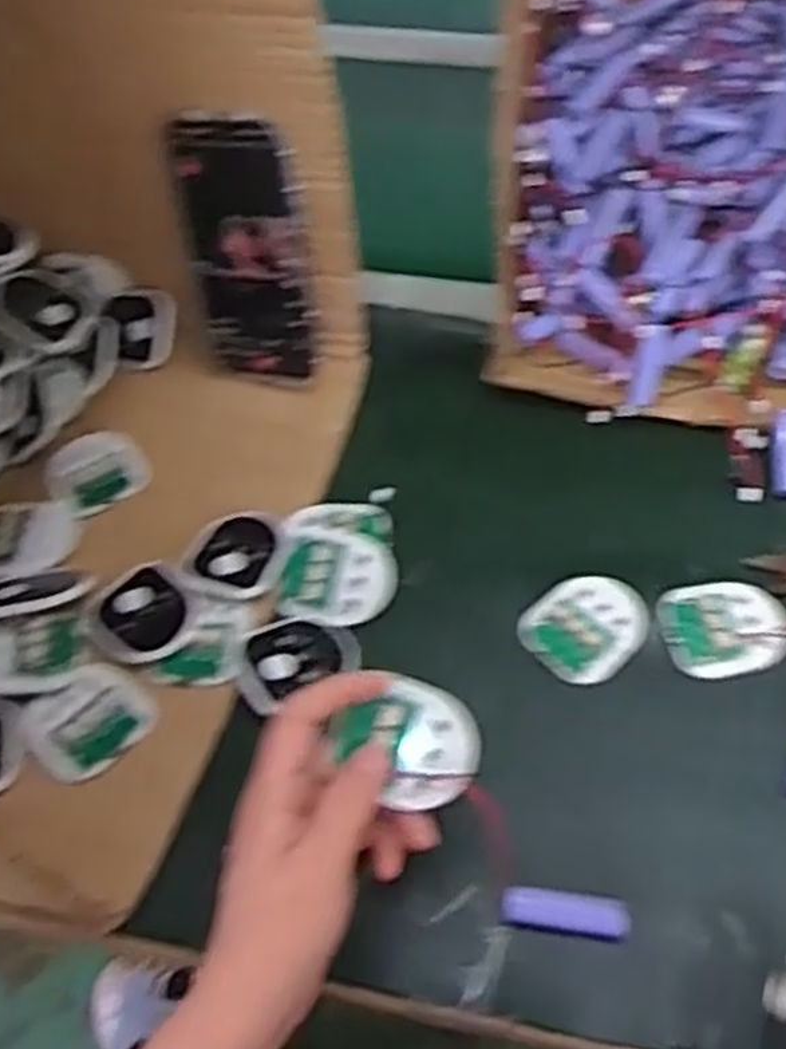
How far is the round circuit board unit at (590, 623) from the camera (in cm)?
52.3
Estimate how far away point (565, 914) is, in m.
0.421
